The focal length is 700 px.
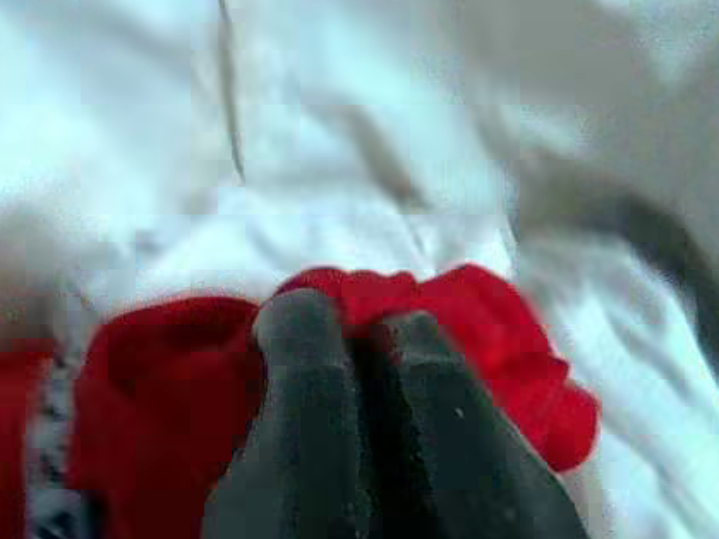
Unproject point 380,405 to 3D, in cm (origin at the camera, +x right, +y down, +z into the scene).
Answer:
(0.2, 1.4, 7.0)

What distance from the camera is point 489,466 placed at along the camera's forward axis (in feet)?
0.201

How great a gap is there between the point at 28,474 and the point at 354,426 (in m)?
0.106

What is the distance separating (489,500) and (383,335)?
0.092 feet

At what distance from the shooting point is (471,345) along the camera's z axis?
116mm

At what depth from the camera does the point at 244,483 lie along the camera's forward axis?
0.200 ft

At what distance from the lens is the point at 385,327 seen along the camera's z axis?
0.087 meters

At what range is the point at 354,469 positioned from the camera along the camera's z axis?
61 mm

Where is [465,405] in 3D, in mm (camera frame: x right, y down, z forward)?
(10, 13, 67)

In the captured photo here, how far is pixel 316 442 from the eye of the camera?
0.062m

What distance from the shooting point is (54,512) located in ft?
0.441

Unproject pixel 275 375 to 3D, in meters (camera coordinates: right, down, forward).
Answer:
(-0.009, 0.011, 0.071)

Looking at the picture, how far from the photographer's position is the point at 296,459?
0.200ft

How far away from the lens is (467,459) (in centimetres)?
6.1
